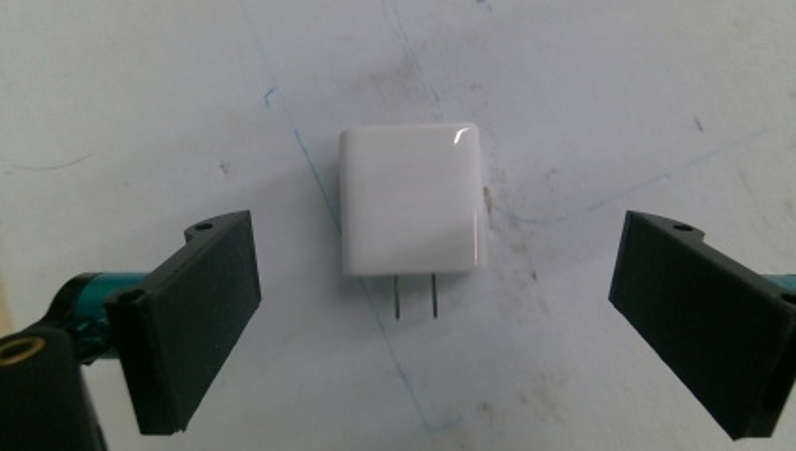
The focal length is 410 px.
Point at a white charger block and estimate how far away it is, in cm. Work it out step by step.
Position in the image: (410, 164)
Edge pixels: (410, 127), (414, 273)
Size in pixels = sqrt((414 - 410)^2 + (273 - 127)^2) = 146 px
Actual size: about 4.7 cm
Depth = focal length * actual size / size in pixels = 410 * 4.7 / 146 = 13.2 cm
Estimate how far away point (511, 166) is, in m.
0.157
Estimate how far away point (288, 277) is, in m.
0.156
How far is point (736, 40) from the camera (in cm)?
15.8
